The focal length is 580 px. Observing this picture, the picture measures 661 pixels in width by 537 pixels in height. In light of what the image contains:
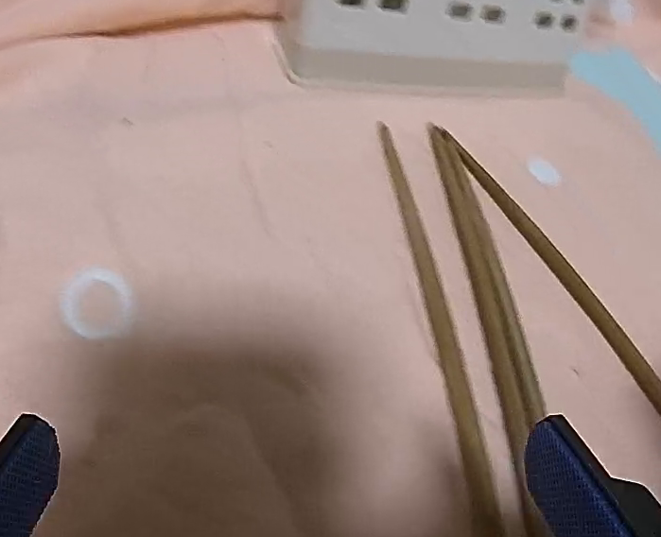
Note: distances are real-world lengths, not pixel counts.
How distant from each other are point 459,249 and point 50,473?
0.184 metres

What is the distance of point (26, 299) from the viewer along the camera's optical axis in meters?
0.186

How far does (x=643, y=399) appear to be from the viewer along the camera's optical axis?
0.202 metres

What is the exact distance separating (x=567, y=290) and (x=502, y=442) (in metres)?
0.084

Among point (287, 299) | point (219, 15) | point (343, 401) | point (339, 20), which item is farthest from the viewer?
point (219, 15)

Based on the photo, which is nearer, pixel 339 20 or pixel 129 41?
pixel 339 20

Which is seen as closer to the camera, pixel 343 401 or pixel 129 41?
pixel 343 401

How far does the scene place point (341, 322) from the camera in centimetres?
20.4

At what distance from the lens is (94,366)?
0.175 metres

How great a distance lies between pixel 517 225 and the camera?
10.12 inches

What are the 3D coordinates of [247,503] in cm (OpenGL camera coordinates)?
(-2.3, -6.7, -15.5)

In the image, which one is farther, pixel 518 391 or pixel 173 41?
pixel 173 41

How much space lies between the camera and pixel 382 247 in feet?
0.765

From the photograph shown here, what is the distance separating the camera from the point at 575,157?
310 mm

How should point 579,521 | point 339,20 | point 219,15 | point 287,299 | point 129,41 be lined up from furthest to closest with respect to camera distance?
point 219,15, point 129,41, point 339,20, point 287,299, point 579,521

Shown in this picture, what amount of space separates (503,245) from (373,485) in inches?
5.00

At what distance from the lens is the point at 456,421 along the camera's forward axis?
184mm

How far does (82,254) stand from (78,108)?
96 mm

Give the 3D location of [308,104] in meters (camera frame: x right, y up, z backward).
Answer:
(-0.011, 0.084, -0.292)

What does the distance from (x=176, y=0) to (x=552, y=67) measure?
0.239m

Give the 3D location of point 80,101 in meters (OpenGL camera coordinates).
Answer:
(-0.123, 0.083, -0.262)

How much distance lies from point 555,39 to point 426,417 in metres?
0.259

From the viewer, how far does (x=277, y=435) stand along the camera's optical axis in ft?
0.561
